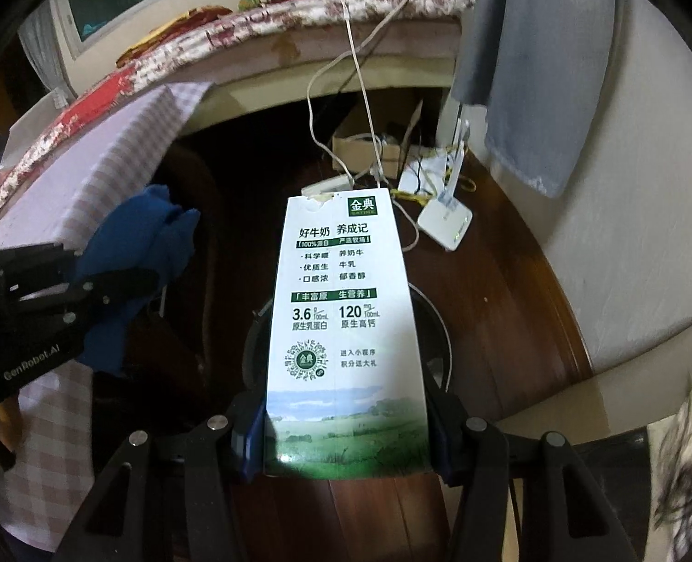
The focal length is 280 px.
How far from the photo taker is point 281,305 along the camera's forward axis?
4.11 inches

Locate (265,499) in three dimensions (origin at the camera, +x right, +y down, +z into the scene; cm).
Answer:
(-15.6, 41.9, 40.5)

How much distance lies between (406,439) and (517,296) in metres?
0.632

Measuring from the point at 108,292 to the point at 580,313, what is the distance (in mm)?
701

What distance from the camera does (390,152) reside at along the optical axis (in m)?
0.711

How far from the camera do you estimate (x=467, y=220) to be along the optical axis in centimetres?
65.5

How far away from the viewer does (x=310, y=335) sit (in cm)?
9.7

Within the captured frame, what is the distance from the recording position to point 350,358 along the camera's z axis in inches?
3.59

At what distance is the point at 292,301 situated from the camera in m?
0.105

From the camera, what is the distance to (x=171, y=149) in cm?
48.8

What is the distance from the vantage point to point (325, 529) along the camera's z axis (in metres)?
0.372

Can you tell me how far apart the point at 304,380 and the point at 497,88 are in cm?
45.5

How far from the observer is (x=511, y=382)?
1.596 ft

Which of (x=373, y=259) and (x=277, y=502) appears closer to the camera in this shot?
(x=373, y=259)

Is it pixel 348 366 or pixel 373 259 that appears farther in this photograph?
pixel 373 259

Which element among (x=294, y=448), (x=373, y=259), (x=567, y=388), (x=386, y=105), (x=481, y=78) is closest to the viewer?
(x=294, y=448)

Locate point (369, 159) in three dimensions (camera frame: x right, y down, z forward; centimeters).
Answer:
(6.6, -33.5, 72.5)

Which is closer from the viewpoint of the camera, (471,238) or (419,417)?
(419,417)

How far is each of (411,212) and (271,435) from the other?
2.280 ft

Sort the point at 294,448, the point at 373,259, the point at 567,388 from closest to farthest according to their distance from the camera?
the point at 294,448, the point at 373,259, the point at 567,388

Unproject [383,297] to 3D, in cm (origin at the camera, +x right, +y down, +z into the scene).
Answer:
(1.4, 0.6, 10.3)

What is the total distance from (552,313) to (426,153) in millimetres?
584

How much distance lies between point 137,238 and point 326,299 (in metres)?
0.106
